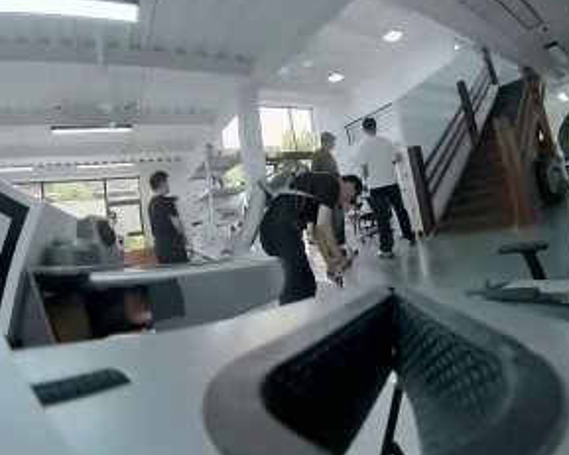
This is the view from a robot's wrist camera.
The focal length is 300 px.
The spot at pixel (424, 4) lies at roughly 1.95 m from the camera.
Relative to the camera, the spot at pixel (508, 38) sits at a depth of 2.63 m.
Straight-line distance, the spot at pixel (508, 38) to the spot at pixel (418, 294): 4.56 m.
The picture puts the spot at pixel (487, 34) at a depth of 2.45 m.
Out of the spot at pixel (418, 294) and the spot at pixel (520, 184), closest to the camera is the spot at pixel (418, 294).
The spot at pixel (138, 67) appears at a camera distance of 2.90 m.
The distance from the camera to the spot at pixel (270, 109) is 4.17 m.
